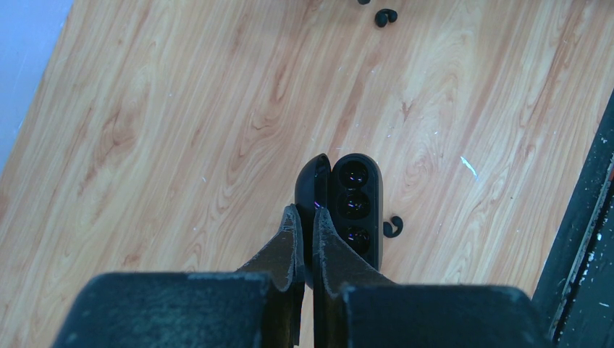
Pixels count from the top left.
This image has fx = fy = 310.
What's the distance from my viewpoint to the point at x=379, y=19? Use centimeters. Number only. 38.4
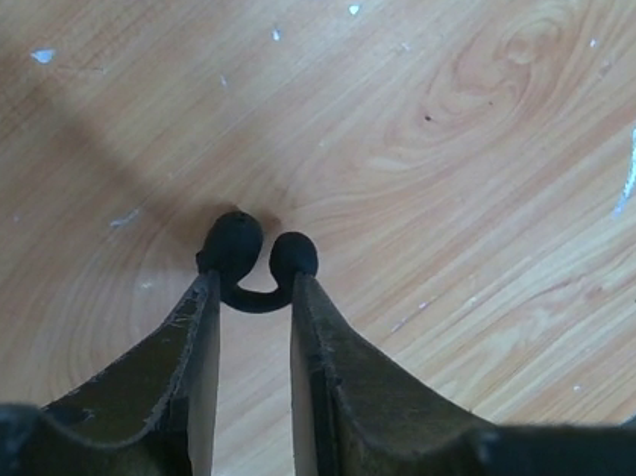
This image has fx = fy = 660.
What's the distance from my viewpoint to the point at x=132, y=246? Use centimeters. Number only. 14.9
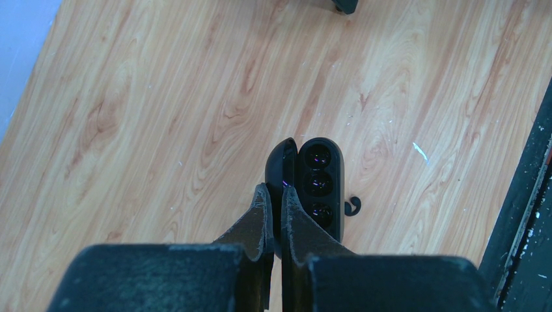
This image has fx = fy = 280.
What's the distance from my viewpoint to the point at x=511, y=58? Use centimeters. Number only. 35.4
